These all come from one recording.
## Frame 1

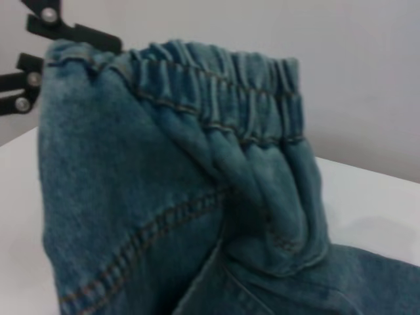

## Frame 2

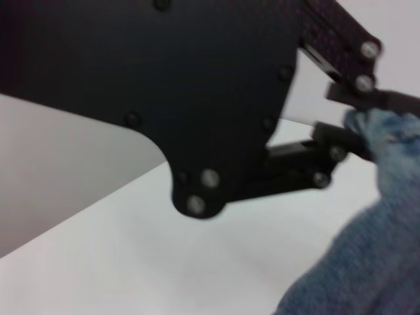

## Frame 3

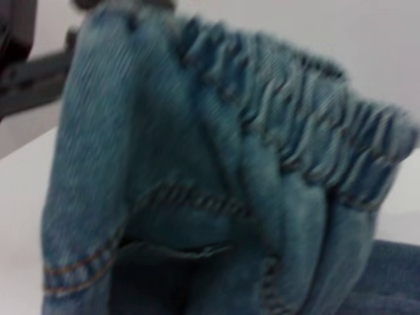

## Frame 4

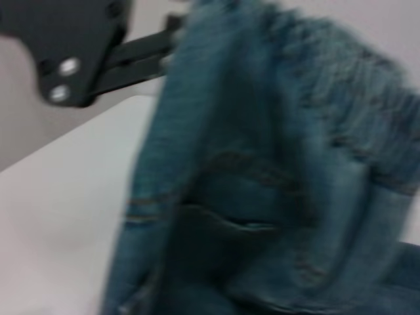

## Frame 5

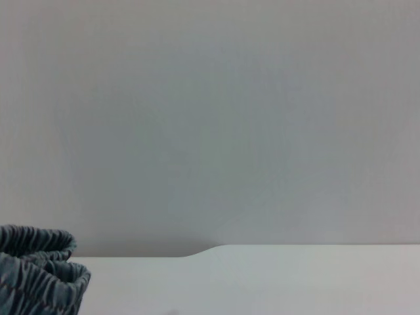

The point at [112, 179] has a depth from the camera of 19.8 inches.
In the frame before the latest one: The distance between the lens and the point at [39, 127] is 36.2 inches.
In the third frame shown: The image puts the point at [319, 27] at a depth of 15.4 inches.
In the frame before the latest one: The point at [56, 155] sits 27.7 inches from the camera.
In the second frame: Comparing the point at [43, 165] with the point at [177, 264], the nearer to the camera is the point at [177, 264].
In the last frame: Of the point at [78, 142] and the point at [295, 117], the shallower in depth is the point at [295, 117].
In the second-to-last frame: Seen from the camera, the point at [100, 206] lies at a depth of 20.3 inches.
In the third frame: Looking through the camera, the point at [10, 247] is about 17.9 inches away.
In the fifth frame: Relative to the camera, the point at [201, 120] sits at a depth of 17.0 inches.
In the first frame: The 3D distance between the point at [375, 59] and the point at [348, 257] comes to 6.4 inches.
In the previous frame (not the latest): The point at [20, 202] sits 23.3 inches from the camera.
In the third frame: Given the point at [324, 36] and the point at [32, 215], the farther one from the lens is the point at [32, 215].
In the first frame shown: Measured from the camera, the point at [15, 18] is 26.9 inches away.
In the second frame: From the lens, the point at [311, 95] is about 24.1 inches away.
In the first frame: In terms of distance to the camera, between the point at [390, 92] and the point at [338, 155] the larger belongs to the point at [338, 155].
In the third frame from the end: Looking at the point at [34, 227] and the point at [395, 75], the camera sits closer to the point at [395, 75].
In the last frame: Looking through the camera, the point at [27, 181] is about 21.5 inches away.
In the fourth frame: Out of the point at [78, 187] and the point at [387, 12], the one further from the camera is the point at [78, 187].
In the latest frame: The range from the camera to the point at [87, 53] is 17.0 inches.
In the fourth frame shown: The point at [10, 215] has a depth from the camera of 22.4 inches.
